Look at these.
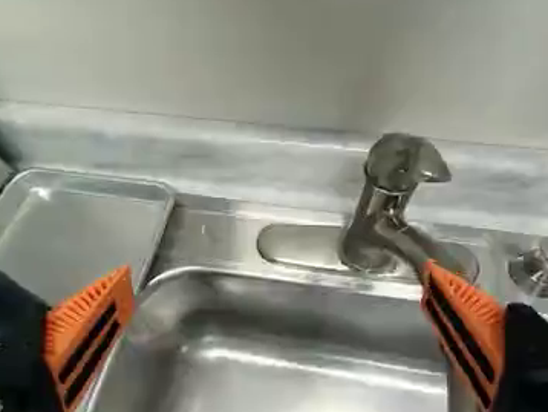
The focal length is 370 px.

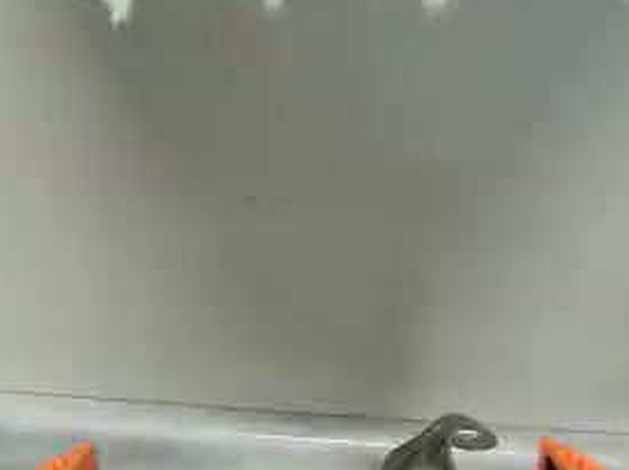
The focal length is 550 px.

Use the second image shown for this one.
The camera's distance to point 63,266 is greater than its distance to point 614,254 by 5.1 cm.
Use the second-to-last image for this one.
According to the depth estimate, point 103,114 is 46.2 cm from the camera.
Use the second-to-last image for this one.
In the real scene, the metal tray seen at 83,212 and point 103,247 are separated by 6.9 cm, point to point.
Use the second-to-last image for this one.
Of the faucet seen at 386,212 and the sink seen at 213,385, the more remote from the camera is the sink.
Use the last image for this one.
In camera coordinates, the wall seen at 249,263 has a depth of 35.2 cm.
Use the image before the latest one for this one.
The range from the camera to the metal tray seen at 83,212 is 49.9 cm.
